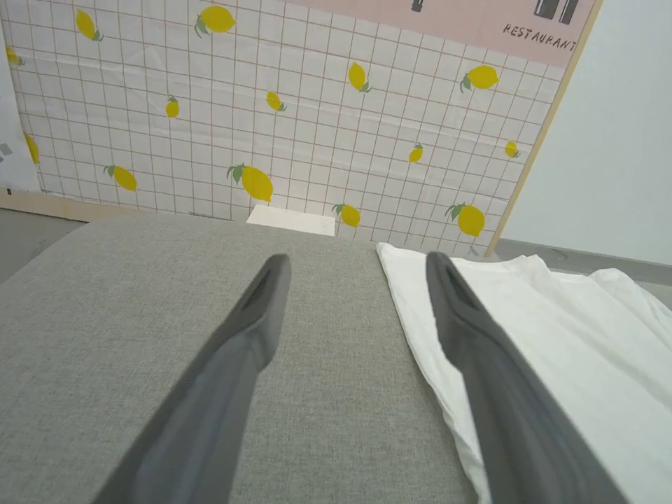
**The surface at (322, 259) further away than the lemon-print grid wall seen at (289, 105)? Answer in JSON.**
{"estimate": false}

